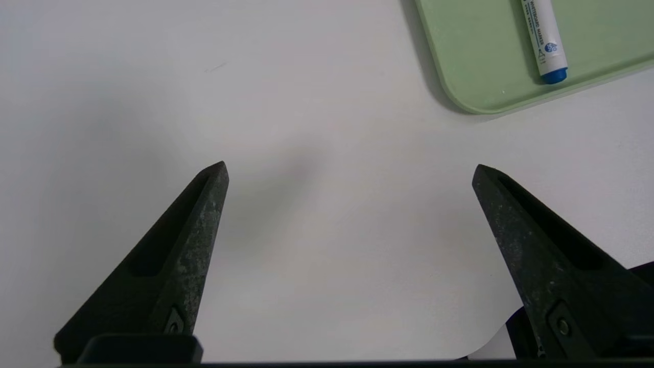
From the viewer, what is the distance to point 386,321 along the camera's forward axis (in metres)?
0.245

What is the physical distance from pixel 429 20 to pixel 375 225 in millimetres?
154

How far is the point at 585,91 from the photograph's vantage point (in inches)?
9.54

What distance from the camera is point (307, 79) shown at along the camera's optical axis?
0.241 m

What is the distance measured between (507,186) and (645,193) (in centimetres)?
22.7

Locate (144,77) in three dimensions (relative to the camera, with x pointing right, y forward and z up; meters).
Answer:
(-0.134, 0.240, 0.080)

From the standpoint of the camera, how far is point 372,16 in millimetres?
240

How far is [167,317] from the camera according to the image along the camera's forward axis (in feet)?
0.236

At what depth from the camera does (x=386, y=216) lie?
9.57 inches

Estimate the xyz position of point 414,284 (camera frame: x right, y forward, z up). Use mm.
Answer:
(65, 244, -73)

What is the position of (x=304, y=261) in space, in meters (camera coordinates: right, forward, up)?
(-0.016, 0.243, -0.056)

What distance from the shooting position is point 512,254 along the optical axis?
99 mm

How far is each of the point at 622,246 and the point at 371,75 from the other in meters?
0.227

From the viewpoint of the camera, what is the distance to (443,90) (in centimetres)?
24.2

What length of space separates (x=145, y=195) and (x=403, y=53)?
21.7 cm

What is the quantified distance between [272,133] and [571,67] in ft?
0.738

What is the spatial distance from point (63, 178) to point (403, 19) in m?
0.277

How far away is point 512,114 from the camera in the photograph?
24.3cm
